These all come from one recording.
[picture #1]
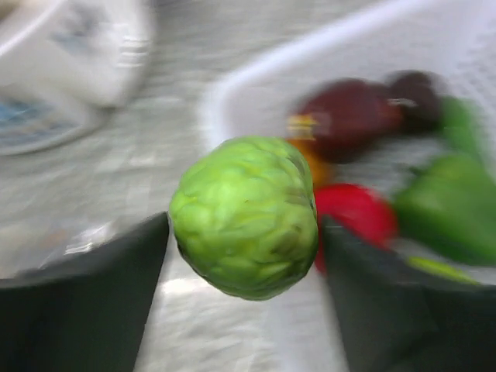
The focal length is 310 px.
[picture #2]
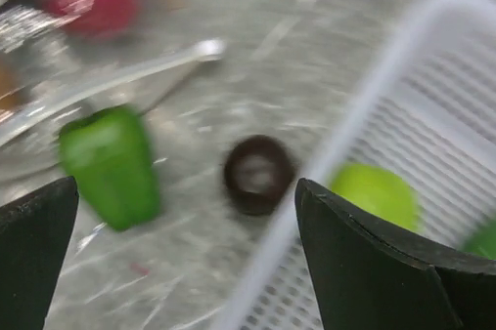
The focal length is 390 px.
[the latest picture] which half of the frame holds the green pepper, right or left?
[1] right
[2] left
2
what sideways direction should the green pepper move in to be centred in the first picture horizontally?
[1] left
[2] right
1
